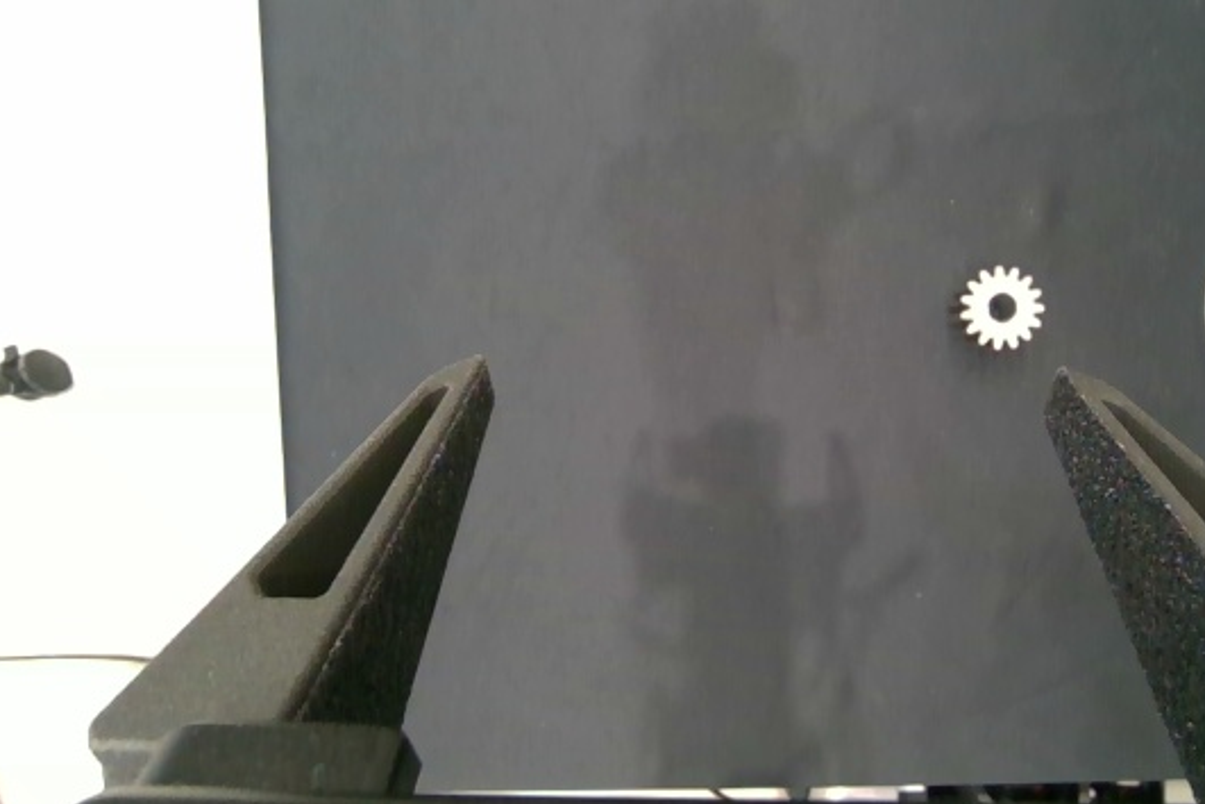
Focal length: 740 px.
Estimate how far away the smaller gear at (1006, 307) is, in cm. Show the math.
Actual size ≈ 4.0 cm
Endpoints: (965, 307), (1045, 307)
Apparent size = 1045 - 965 = 80 px
Depth = focal length * actual size / apparent size = 740 * 4.0 / 80 = 37.0 cm
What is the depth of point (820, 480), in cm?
40.7
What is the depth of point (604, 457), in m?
0.413
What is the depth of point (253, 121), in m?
0.420
